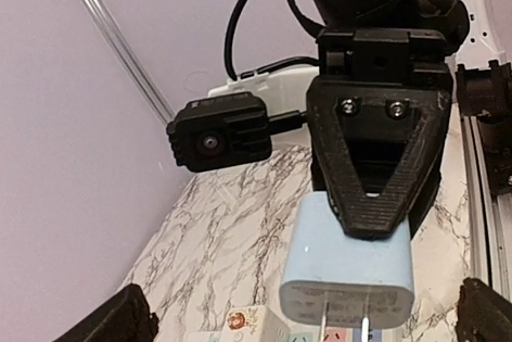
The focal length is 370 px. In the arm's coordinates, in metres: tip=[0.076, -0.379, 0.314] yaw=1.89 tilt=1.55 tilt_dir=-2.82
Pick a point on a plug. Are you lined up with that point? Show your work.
Plug: at (347, 267)
Spot straight below the gripper: (324, 330)
Offset right in the image ≈ 0.013 m
Offset up in the image ≈ 0.011 m
Image right, in the arm's axes = (cos(yaw), sin(yaw)) = (cos(1.89), sin(1.89)) = (-0.314, 0.949)
Image up, in the arm's axes = (-sin(yaw), cos(yaw)) = (-0.949, -0.314)
Move = offset right * image right + offset up * image up = 0.013 * (-0.314, 0.949) + 0.011 * (-0.949, -0.314) = (-0.015, 0.009) m
Target = tip + move = (0.076, -0.379) + (-0.015, 0.009) = (0.061, -0.370) m
Distance to move = sqrt((-0.015)^2 + 0.009^2) = 0.017 m
Lined up (within 0.02 m)? 0.017 < 0.02, so yes
